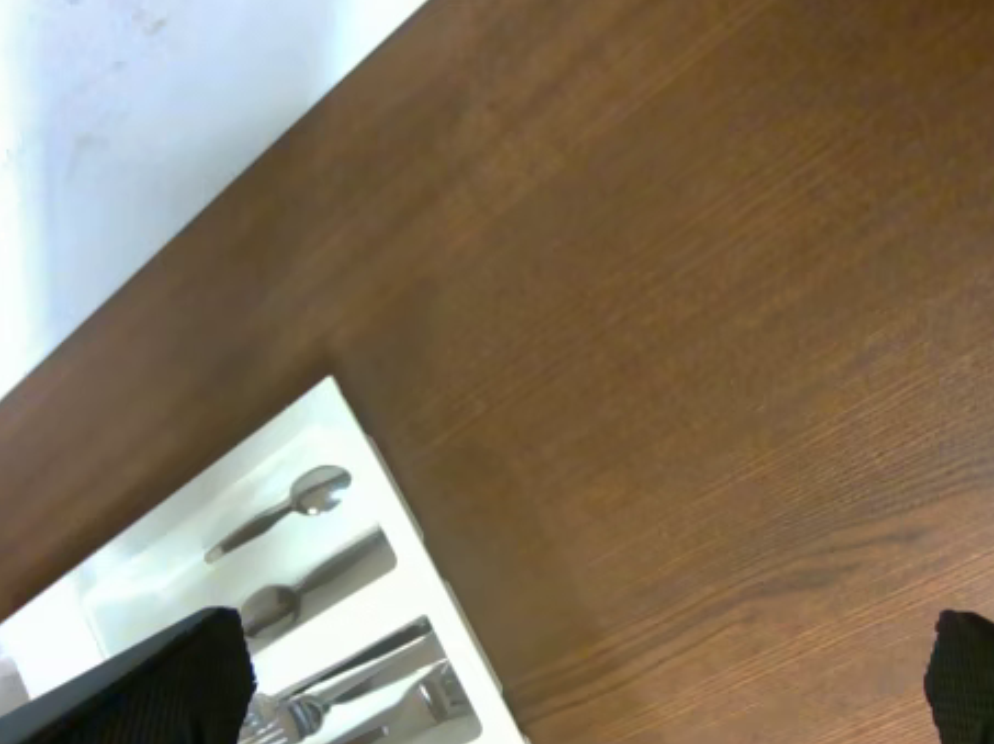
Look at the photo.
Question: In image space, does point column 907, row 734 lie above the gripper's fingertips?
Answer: no

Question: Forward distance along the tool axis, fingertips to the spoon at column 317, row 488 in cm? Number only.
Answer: 32.1

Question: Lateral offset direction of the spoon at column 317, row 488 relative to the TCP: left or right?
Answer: left

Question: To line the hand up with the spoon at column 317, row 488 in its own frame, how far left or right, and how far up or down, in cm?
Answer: 17.5 left; 18.3 down

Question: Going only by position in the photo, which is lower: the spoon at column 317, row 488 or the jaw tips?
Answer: the jaw tips

